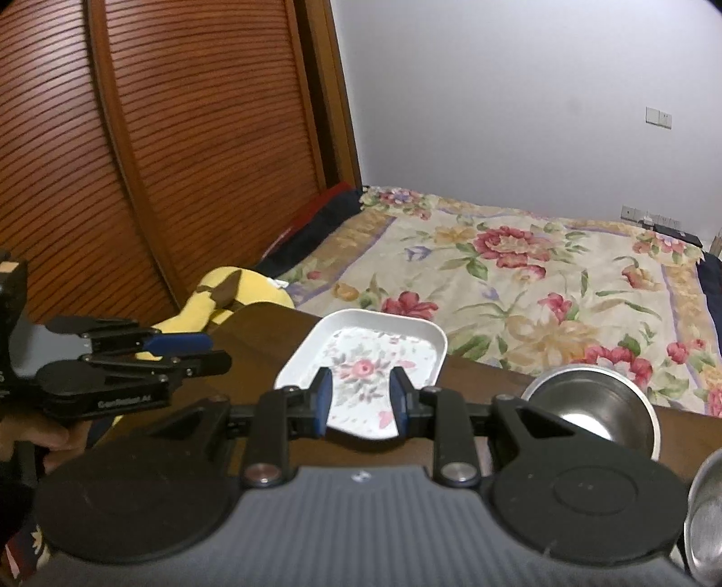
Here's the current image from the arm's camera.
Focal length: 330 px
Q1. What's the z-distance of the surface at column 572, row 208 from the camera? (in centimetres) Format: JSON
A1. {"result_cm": 164.9}

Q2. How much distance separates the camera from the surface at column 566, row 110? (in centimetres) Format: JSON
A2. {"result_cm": 135.1}

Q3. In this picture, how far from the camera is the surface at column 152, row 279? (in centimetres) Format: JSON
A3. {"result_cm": 77.7}

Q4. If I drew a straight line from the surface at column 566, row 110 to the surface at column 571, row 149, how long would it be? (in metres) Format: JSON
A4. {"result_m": 0.223}

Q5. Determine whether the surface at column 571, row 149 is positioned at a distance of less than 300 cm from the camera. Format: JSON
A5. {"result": true}

